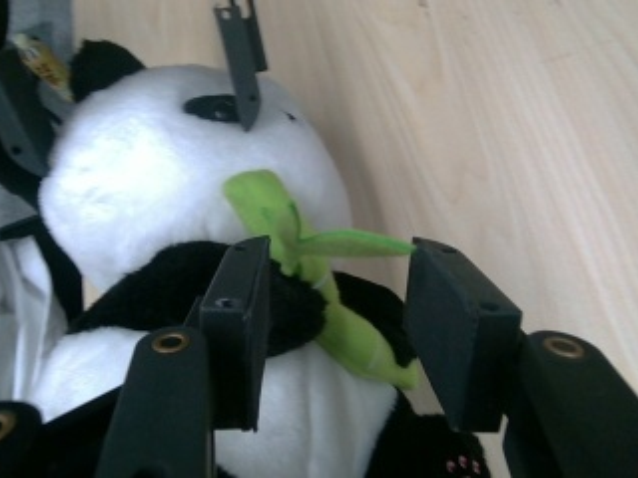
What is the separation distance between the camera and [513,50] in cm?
28.7

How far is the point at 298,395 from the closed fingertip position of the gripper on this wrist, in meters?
0.05

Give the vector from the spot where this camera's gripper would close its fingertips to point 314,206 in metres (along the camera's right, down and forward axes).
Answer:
(-0.005, -0.021, 0.047)

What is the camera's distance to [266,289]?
0.299ft

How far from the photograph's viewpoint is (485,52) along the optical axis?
0.29m

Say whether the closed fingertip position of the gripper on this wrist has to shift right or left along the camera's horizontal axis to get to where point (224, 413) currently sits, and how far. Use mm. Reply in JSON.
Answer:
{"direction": "left", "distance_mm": 19}

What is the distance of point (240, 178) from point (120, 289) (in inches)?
2.08

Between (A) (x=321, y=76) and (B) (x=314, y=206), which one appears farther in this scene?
(A) (x=321, y=76)

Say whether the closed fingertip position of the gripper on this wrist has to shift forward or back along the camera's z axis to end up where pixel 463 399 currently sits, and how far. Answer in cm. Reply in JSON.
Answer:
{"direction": "back", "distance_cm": 3.6}

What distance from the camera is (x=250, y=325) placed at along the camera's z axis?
0.07 metres

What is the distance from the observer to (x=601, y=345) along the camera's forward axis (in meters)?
0.23

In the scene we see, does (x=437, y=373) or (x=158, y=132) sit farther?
(x=158, y=132)

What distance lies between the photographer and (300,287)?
0.14m

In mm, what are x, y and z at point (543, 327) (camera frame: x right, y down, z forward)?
(118, 47, 233)

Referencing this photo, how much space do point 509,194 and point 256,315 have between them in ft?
0.72

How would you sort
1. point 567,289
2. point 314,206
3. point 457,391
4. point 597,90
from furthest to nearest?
point 597,90
point 567,289
point 314,206
point 457,391

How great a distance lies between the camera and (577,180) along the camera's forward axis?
0.839ft

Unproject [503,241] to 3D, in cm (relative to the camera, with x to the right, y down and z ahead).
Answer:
(10.4, 0.2, 24.9)

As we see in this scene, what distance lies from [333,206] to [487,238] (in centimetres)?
12.4

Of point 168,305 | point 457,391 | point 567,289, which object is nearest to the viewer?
point 457,391

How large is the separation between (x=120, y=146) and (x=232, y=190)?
40 millimetres

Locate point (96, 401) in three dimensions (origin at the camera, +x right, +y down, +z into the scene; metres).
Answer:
(-0.033, 0.024, 0.062)

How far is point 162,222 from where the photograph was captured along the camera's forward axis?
0.454 ft

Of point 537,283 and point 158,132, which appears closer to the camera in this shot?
point 158,132

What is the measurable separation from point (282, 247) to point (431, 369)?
0.06 metres

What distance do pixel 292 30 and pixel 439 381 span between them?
0.29 m

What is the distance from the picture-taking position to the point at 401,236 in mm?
257
